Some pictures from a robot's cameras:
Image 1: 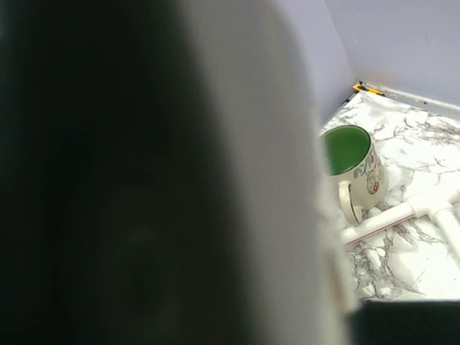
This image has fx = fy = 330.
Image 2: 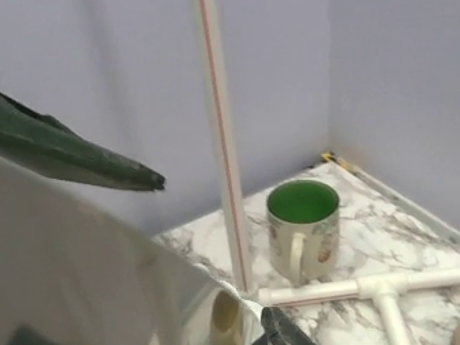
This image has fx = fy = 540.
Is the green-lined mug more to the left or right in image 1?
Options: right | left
right

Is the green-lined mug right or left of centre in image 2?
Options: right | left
right

